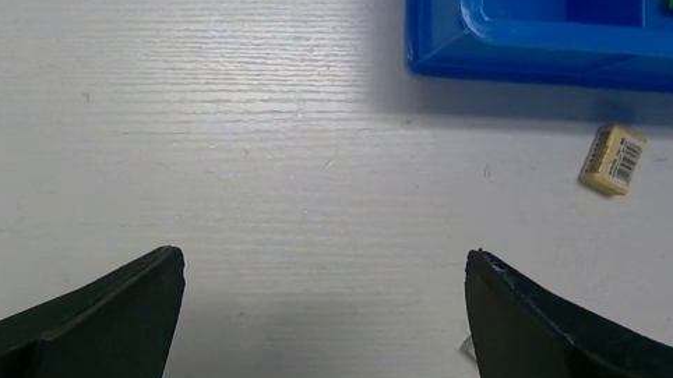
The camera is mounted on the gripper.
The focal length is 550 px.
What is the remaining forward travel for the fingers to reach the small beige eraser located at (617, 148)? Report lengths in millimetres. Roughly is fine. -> 119
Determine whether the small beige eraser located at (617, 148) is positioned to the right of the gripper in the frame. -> yes
